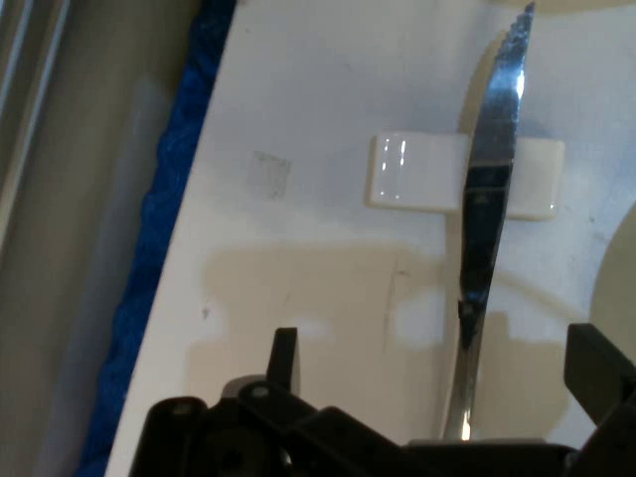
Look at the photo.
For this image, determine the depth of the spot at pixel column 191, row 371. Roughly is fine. 28 cm
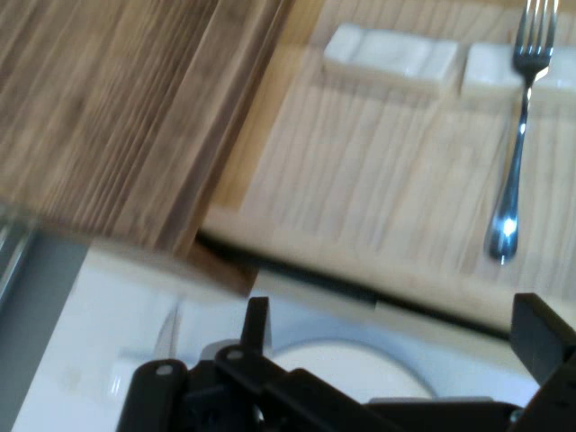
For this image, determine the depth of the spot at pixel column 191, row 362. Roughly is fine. 45 cm
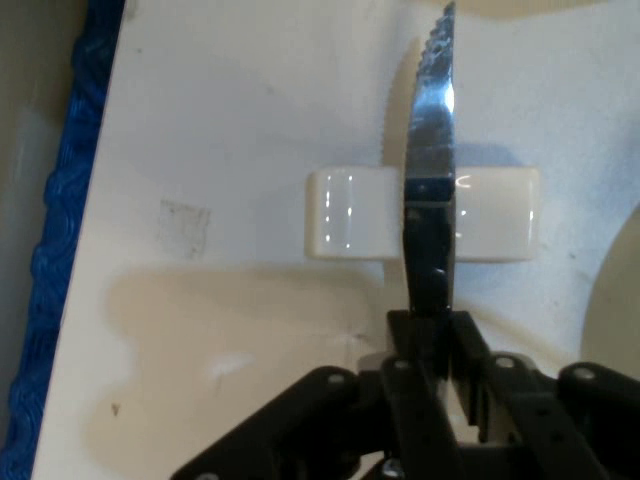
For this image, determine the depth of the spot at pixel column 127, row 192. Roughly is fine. 22 cm
